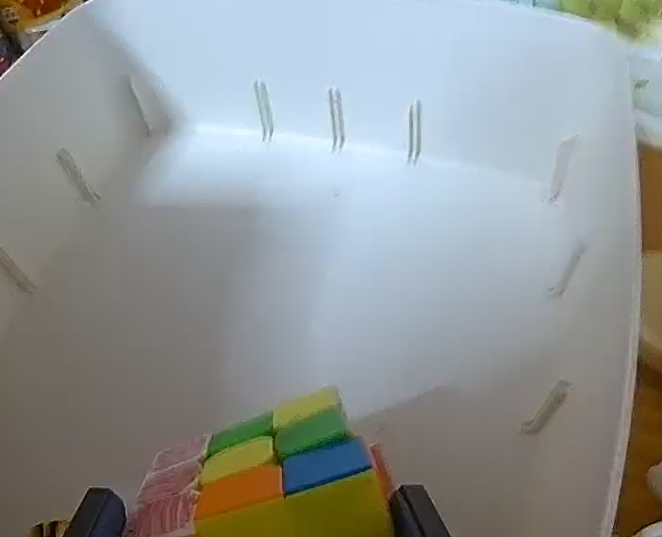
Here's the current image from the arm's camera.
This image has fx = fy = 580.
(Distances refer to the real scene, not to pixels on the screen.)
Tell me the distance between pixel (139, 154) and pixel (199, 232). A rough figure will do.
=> 7 centimetres
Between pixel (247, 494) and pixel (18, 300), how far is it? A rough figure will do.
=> 19 centimetres
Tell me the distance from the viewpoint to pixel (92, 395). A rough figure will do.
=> 21 centimetres
